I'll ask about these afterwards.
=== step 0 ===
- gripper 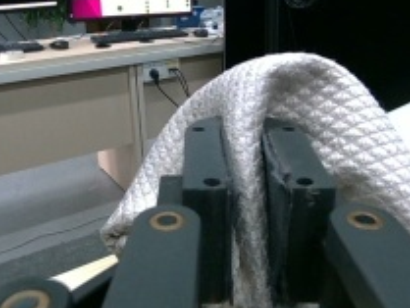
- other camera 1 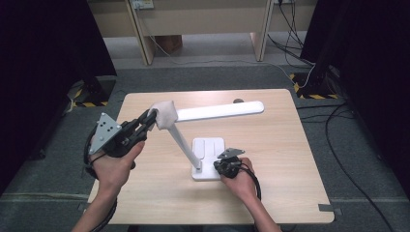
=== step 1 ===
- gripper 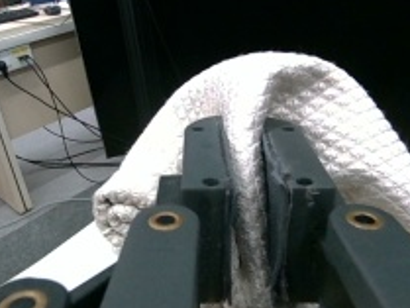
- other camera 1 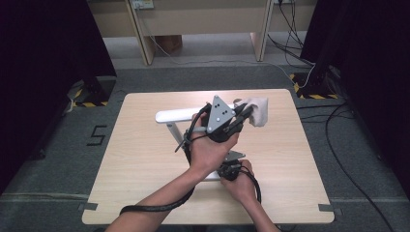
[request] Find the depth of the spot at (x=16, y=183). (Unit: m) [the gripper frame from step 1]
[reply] about 1.73 m
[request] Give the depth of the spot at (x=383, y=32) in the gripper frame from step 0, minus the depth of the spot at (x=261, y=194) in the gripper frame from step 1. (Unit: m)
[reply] 1.21 m
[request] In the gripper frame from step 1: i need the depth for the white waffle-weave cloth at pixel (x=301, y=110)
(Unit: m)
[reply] about 0.11 m
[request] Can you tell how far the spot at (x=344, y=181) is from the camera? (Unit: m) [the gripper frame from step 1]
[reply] about 0.10 m
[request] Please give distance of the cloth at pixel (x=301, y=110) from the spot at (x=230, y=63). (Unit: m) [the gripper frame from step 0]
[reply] about 1.57 m
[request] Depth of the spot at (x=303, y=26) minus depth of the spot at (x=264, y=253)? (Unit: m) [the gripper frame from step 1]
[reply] about 1.02 m
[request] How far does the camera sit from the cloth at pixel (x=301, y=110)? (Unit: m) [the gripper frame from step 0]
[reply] about 0.11 m
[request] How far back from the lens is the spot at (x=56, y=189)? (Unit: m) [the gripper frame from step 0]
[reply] about 2.20 m
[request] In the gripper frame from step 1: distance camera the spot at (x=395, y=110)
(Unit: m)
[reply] about 1.05 m
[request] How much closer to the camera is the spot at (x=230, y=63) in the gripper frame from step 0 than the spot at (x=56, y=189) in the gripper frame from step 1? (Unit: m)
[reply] 0.27 m
